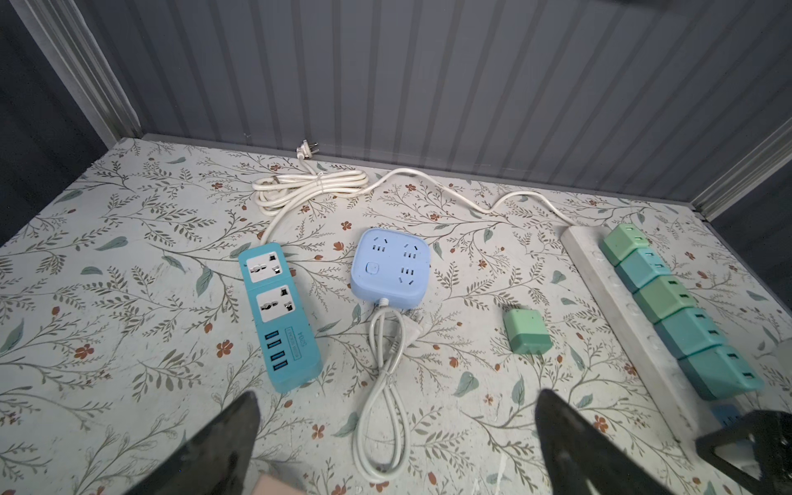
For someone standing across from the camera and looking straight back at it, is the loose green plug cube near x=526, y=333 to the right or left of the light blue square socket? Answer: left
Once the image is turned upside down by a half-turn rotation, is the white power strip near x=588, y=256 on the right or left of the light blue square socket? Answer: left
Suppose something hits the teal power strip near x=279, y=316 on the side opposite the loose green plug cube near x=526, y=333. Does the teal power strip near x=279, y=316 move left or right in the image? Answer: right
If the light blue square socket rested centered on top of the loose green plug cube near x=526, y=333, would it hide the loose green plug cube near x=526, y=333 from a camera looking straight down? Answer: yes
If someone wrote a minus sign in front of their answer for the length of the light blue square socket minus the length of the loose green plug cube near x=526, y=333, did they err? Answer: yes
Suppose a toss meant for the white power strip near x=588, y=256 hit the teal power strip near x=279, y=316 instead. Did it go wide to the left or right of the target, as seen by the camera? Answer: left
